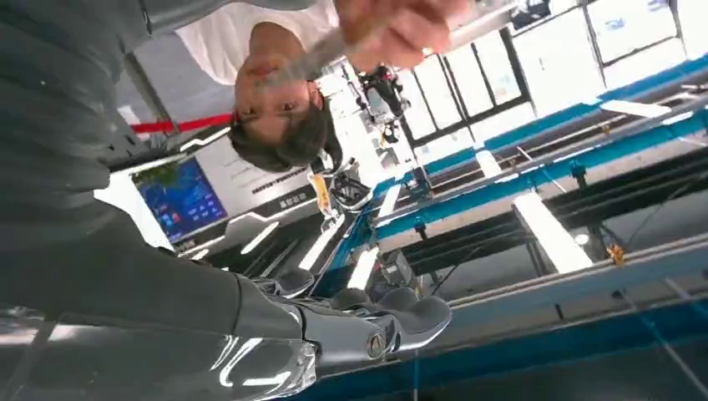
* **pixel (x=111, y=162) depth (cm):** 125.1
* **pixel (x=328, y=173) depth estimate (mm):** 1921
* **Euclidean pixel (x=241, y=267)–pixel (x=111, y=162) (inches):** 241.7
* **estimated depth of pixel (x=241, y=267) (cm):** 707.1
